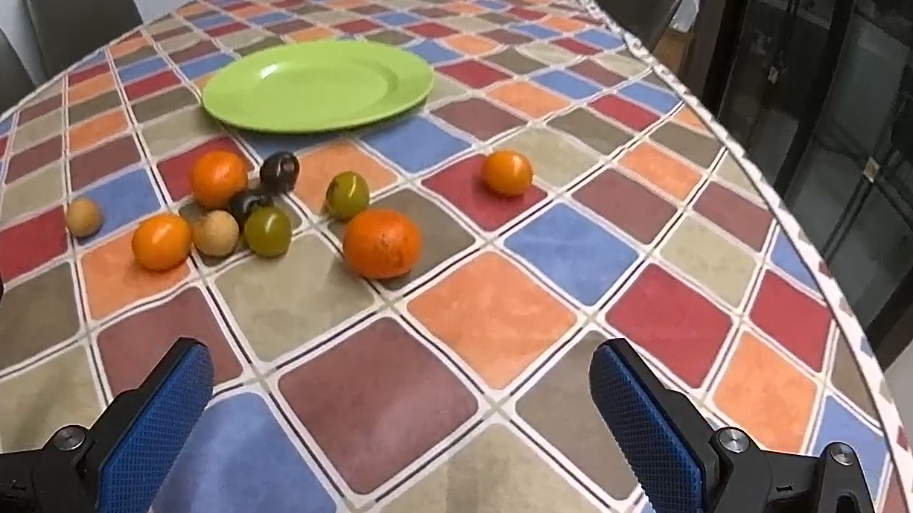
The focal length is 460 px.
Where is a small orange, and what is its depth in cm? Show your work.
Location: (380, 243)
Endpoints: (342, 244), (420, 244)
Span in pixels = 420 − 342 = 78 px
Physical span ≈ 3.9 cm
Distance = focal length × physical span ÷ span in pixels = 460 × 3.9 ÷ 78 = 23.0 cm
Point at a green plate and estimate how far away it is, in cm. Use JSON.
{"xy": [319, 85], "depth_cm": 43.7}
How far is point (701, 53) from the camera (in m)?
1.66
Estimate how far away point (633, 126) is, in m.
0.41
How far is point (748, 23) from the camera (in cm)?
139.7
